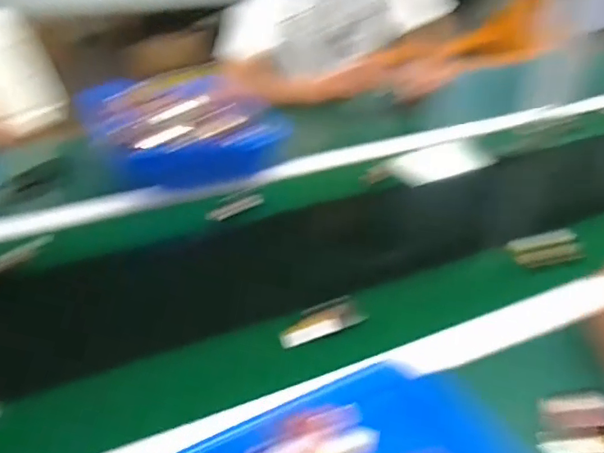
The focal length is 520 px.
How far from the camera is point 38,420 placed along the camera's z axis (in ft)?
1.608

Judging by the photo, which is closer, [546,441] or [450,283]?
[546,441]

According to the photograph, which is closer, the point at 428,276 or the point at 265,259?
the point at 428,276

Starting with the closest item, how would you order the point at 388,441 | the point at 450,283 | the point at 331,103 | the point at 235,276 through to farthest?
the point at 388,441, the point at 450,283, the point at 235,276, the point at 331,103

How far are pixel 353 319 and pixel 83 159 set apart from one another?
0.561m

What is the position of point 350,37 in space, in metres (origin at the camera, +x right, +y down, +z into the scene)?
(0.111, -0.438, 1.209)

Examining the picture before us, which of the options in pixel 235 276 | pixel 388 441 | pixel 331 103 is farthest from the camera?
pixel 331 103

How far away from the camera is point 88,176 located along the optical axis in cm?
86.4

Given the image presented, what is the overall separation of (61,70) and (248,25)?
140.9 cm

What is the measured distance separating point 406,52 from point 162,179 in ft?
2.367

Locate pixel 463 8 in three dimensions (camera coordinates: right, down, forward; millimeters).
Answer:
(386, -525, 1279)

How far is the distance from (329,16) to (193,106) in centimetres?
42.8

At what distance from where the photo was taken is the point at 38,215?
0.827m

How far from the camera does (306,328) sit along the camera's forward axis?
57.6 centimetres

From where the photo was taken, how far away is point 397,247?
1106mm

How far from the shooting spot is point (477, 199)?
108.3cm

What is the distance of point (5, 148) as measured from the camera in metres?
0.996

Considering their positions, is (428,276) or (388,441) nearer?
(388,441)

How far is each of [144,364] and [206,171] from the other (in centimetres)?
37.3

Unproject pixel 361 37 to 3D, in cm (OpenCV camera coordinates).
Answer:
(13.6, -43.9, 121.5)

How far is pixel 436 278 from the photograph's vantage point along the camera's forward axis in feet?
2.408

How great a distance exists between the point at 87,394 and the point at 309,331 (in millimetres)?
240

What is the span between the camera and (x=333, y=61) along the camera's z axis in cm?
122.9
